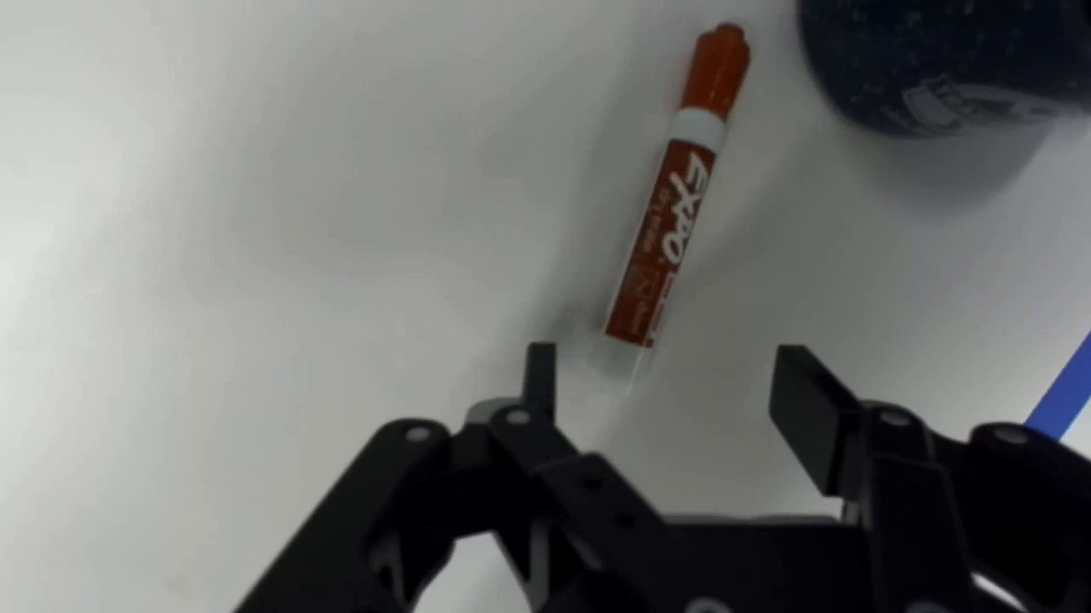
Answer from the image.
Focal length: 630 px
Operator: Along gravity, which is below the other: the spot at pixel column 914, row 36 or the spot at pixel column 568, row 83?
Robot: spot at pixel column 568, row 83
